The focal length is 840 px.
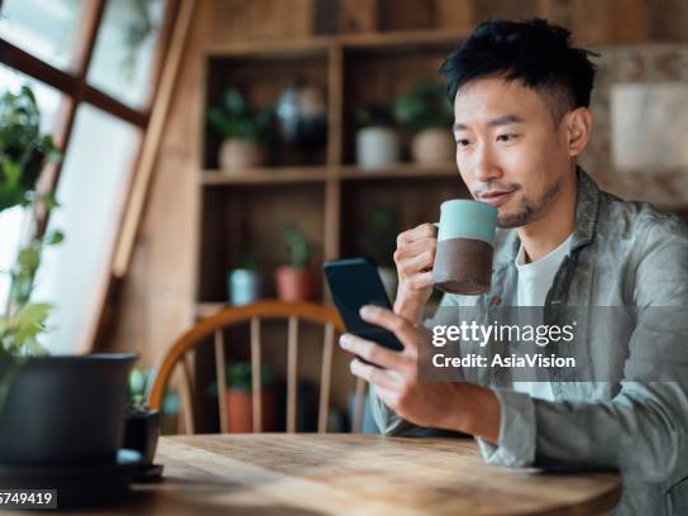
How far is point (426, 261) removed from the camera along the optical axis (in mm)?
1313

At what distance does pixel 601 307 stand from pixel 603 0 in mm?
2521

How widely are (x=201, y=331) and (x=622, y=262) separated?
35.9 inches

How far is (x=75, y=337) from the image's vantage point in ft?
12.4

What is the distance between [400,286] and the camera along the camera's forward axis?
55.0 inches

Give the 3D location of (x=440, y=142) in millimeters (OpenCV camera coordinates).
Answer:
(391, -468, 3410)

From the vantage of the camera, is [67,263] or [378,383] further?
[67,263]

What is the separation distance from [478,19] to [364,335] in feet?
9.33

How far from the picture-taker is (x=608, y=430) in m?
1.04

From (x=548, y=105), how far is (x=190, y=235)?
8.41 feet

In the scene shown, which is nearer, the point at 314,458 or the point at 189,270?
the point at 314,458

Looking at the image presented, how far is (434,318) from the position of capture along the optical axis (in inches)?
66.6

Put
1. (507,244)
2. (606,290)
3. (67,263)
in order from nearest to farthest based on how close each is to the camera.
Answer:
(606,290) → (507,244) → (67,263)

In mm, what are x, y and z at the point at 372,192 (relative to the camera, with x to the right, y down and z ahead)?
(126, -289, 3748)

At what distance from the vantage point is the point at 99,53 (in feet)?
11.2

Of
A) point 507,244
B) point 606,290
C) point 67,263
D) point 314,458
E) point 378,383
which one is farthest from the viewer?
point 67,263

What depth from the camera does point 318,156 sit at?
3825 mm

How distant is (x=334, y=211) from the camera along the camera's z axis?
350 centimetres

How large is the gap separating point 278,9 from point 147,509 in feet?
10.5

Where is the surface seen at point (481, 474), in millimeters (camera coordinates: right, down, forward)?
(169, 268, 1042)

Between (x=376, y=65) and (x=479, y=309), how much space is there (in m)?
2.34

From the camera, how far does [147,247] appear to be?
12.7 ft

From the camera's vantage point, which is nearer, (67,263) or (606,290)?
(606,290)
